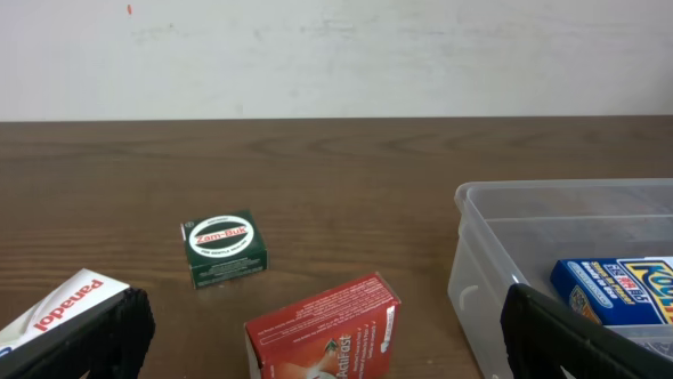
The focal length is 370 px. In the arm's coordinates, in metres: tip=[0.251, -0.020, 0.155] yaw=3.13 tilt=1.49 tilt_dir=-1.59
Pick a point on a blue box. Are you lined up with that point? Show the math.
Blue box: at (621, 291)
Spot straight below the gripper: below the picture
Gap right in the picture ≈ 0.232 m
Gap up in the picture ≈ 0.126 m
Picture right, in the arm's axes = (cos(yaw), sin(yaw)) = (cos(3.13), sin(3.13)) = (-1.000, 0.012)
Picture up, in the arm's axes = (-sin(yaw), cos(yaw)) = (-0.012, -1.000)
Move = gap right × picture right + gap up × picture up = 0.232 × (-1.000, 0.012) + 0.126 × (-0.012, -1.000) = (-0.234, -0.123) m
Goal = tip + move = (0.251, -0.020) + (-0.234, -0.123) = (0.017, -0.143) m
Length of the move = √((-0.234)² + (-0.123)²) = 0.264 m
Lined up (within 0.02 m)? 0.264 ≥ 0.02, so no
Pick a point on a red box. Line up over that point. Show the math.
Red box: at (322, 339)
Spot straight below the gripper: below the picture
Gap right in the picture ≈ 0.007 m
Gap up in the picture ≈ 0.058 m
Picture right, in the arm's axes = (cos(yaw), sin(yaw)) = (cos(3.13), sin(3.13)) = (-1.000, 0.012)
Picture up, in the arm's axes = (-sin(yaw), cos(yaw)) = (-0.012, -1.000)
Move = gap right × picture right + gap up × picture up = 0.007 × (-1.000, 0.012) + 0.058 × (-0.012, -1.000) = (-0.008, -0.058) m
Goal = tip + move = (0.251, -0.020) + (-0.008, -0.058) = (0.243, -0.078) m
Length of the move = √((-0.008)² + (-0.058)²) = 0.059 m
Lined up to begin with (within 0.02 m)? 0.059 ≥ 0.02, so no
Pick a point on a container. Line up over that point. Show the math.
Container: at (535, 223)
Spot straight below the gripper: below the picture
Gap right in the picture ≈ 0.173 m
Gap up in the picture ≈ 0.163 m
Picture right, in the arm's axes = (cos(yaw), sin(yaw)) = (cos(3.13), sin(3.13)) = (-1.000, 0.012)
Picture up, in the arm's axes = (-sin(yaw), cos(yaw)) = (-0.012, -1.000)
Move = gap right × picture right + gap up × picture up = 0.173 × (-1.000, 0.012) + 0.163 × (-0.012, -1.000) = (-0.175, -0.161) m
Goal = tip + move = (0.251, -0.020) + (-0.175, -0.161) = (0.076, -0.181) m
Length of the move = √((-0.175)² + (-0.161)²) = 0.238 m
Lined up to begin with (within 0.02 m)? 0.238 ≥ 0.02, so no
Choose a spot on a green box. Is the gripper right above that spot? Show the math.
Green box: at (226, 249)
Spot straight below the gripper: below the picture
Gap right in the picture ≈ -0.072 m
Gap up in the picture ≈ 0.172 m
Picture right, in the arm's axes = (cos(yaw), sin(yaw)) = (cos(3.13), sin(3.13)) = (-1.000, 0.012)
Picture up, in the arm's axes = (-sin(yaw), cos(yaw)) = (-0.012, -1.000)
Move = gap right × picture right + gap up × picture up = -0.072 × (-1.000, 0.012) + 0.172 × (-0.012, -1.000) = (0.070, -0.173) m
Goal = tip + move = (0.251, -0.020) + (0.070, -0.173) = (0.321, -0.193) m
Length of the move = √(0.070² + (-0.173)²) = 0.187 m
Lined up (within 0.02 m)? 0.187 ≥ 0.02, so no
